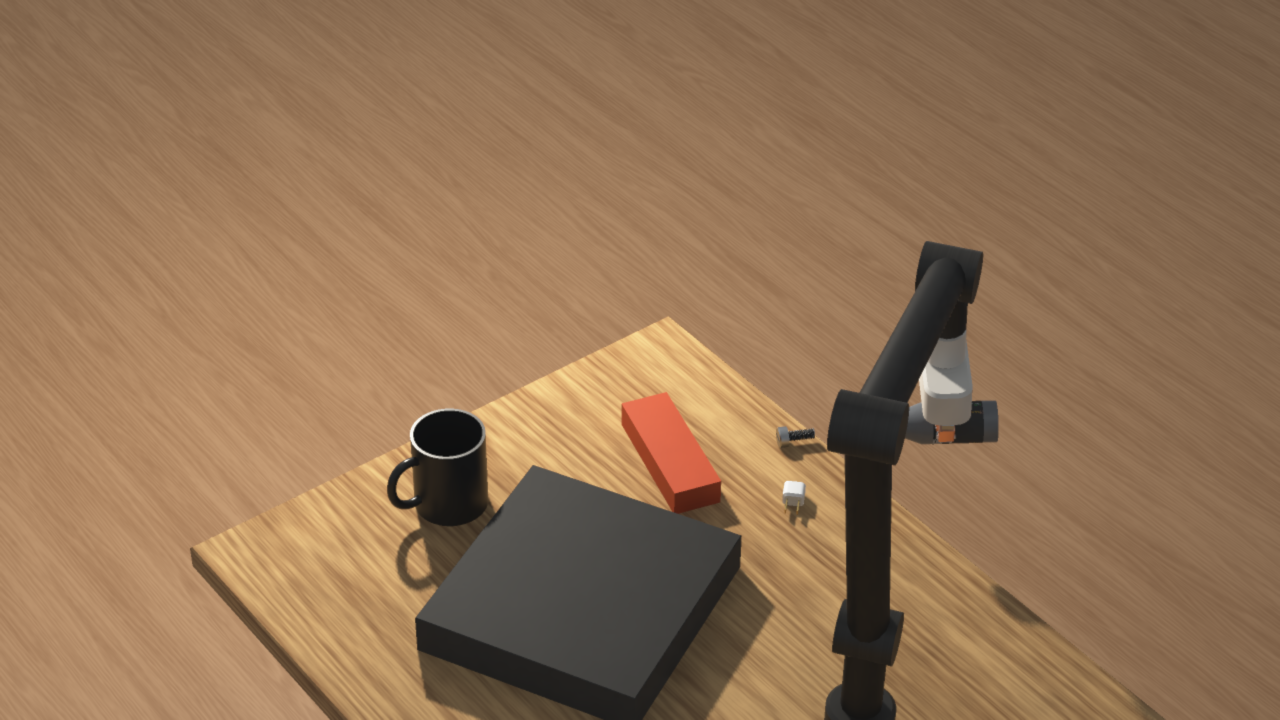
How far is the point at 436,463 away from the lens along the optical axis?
2540 millimetres

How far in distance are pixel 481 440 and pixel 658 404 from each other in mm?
237

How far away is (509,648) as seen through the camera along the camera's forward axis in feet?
7.867

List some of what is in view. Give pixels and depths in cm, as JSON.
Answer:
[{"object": "box", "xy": [580, 595], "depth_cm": 245.4}, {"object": "mug", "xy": [445, 468], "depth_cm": 254.3}]

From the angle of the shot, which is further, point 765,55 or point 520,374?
point 765,55

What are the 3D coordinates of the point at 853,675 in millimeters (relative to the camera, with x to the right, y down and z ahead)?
(201, 296, 2315)

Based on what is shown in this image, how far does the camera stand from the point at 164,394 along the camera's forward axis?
381.8 centimetres

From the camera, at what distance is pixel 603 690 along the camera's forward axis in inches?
93.04

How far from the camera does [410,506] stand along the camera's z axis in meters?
2.583

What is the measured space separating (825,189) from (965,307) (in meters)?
1.837

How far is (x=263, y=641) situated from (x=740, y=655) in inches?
19.03

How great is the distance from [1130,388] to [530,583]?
164.8 cm

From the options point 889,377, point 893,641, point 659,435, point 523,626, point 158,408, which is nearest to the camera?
point 889,377

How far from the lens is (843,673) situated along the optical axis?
2.335 meters

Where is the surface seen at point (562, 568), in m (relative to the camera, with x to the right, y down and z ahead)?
(-0.078, 0.210, 2.483)

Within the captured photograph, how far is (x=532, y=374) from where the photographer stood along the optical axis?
3863mm

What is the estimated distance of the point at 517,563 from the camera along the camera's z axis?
248.8 centimetres

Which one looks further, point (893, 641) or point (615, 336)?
point (615, 336)
